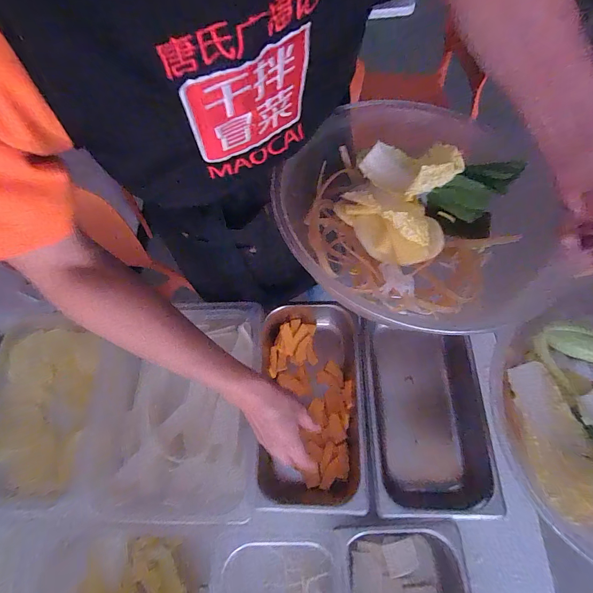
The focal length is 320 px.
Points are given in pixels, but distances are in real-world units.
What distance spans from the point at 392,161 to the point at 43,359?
0.69 m

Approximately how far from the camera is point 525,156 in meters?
0.33

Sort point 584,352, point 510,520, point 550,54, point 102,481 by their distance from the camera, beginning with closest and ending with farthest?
point 550,54
point 584,352
point 510,520
point 102,481

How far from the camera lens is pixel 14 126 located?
18.4 cm

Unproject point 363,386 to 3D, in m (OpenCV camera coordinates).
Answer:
(0.109, 0.147, 0.528)

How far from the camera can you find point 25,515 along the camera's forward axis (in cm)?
50.5

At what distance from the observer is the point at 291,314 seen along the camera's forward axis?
63.7 cm

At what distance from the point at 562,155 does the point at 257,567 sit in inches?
25.68

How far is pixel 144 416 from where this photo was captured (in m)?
0.56

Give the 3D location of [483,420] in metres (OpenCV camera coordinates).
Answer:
(0.289, 0.191, 0.500)

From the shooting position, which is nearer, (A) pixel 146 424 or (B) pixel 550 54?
(B) pixel 550 54

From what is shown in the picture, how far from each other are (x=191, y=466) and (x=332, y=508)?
8.97 inches

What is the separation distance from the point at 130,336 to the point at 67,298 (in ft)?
0.23

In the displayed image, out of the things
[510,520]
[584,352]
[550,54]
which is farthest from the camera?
[510,520]

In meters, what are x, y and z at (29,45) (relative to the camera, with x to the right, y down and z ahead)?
(-0.129, -0.121, 0.156)

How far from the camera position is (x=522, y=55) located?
0.30 meters

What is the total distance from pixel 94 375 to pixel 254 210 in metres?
0.46

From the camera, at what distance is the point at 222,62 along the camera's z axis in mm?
195

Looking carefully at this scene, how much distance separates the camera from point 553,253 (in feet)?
1.08

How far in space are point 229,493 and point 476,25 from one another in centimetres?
64.8

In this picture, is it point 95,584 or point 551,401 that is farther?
point 95,584

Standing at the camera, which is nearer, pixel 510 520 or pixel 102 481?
pixel 510 520

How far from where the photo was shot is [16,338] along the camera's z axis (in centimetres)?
62.8
